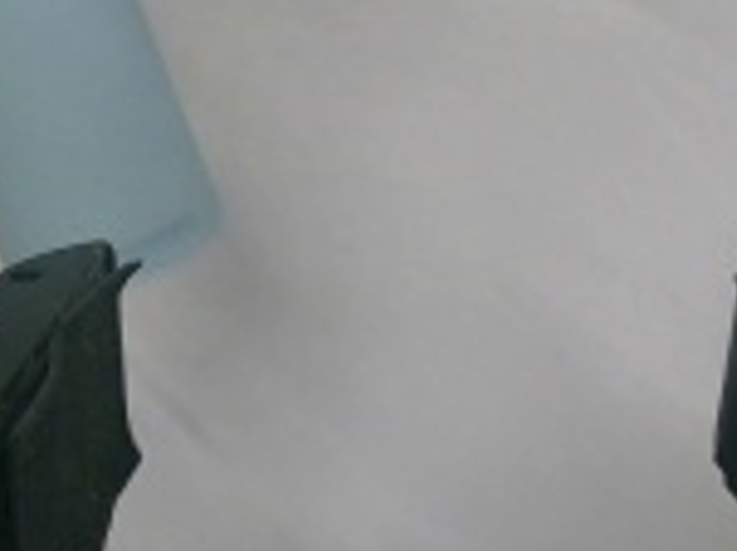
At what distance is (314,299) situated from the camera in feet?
0.59

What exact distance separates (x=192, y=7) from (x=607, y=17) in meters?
0.09

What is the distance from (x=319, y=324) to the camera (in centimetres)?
17.9

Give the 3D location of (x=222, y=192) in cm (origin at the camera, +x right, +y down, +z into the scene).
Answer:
(-2.7, -1.5, 19.6)

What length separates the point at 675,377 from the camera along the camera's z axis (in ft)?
0.56

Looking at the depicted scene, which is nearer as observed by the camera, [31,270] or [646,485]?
[31,270]

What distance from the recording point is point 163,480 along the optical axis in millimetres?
161

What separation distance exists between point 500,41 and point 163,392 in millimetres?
103

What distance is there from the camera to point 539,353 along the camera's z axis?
17.5cm

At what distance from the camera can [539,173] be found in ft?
0.65

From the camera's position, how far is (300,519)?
0.517 feet

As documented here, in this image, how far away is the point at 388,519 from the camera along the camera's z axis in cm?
15.7

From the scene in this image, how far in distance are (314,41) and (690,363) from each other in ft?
0.33

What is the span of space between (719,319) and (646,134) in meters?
0.04

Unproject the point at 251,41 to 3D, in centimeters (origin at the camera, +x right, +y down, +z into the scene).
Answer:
(-2.5, -4.9, 22.2)

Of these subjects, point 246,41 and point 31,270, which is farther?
point 246,41

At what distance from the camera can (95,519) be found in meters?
0.09

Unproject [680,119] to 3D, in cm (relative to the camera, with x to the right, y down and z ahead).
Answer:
(6.0, -3.0, 20.7)

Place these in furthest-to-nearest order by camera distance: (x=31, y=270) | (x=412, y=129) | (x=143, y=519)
(x=412, y=129) → (x=143, y=519) → (x=31, y=270)

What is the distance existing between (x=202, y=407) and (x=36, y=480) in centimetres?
9.2

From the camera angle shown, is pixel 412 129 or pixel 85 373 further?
pixel 412 129

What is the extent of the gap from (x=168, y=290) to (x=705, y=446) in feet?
0.30

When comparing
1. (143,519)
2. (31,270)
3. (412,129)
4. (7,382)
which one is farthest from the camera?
(412,129)
